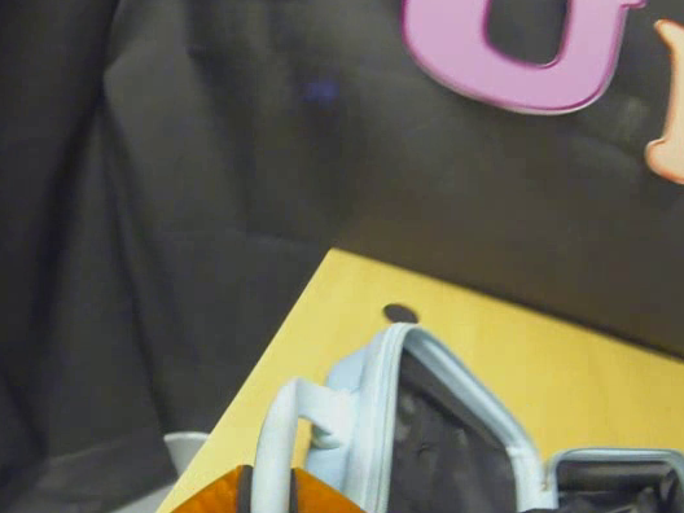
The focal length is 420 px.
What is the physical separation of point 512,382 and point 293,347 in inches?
11.38

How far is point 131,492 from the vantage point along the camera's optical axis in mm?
717

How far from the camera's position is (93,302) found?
617 millimetres

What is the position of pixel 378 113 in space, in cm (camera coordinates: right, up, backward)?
(5.8, 23.1, -55.7)

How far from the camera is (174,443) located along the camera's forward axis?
900mm

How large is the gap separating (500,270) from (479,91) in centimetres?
31.3

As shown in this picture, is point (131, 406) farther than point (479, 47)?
Yes

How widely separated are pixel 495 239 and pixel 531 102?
0.24 metres

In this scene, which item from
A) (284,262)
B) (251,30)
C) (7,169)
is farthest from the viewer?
(284,262)

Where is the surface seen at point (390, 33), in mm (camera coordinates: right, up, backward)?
(78, 345, -487)

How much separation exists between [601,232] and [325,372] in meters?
0.48

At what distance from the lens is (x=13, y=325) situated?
1.557ft

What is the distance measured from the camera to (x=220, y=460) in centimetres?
30.6

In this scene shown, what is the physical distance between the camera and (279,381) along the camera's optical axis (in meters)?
0.41

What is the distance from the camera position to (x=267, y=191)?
0.67m

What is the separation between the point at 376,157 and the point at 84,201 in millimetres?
454

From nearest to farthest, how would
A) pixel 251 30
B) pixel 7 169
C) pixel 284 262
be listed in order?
pixel 7 169 → pixel 251 30 → pixel 284 262

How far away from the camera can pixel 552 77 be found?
0.45m

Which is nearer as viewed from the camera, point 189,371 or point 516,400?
point 516,400

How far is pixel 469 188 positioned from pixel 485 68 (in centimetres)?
20.1

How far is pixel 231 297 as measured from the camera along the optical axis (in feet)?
2.54

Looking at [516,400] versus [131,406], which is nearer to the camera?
[516,400]

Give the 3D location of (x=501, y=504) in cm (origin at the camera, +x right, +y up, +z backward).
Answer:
(14.8, -22.9, -27.5)
